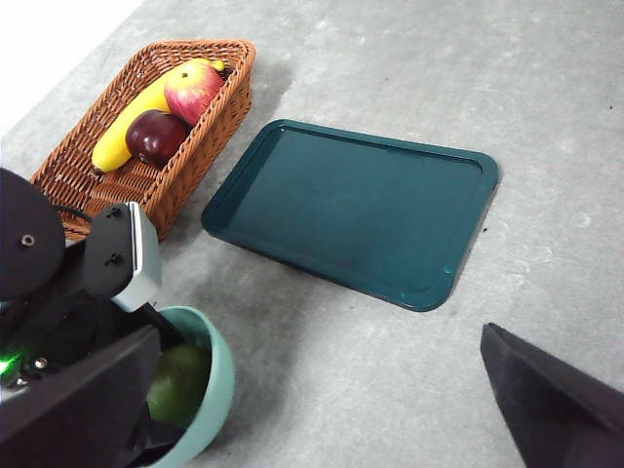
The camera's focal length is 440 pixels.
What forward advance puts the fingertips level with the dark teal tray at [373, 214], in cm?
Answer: 27.9
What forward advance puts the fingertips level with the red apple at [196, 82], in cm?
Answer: 40.7
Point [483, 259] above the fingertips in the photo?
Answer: yes
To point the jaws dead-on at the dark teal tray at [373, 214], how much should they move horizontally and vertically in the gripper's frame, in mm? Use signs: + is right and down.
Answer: [+50, +58]
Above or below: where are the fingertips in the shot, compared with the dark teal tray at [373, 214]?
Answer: below
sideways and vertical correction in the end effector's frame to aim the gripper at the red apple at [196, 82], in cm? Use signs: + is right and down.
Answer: [-13.5, -5.1]
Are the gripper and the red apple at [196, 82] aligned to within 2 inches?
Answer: no
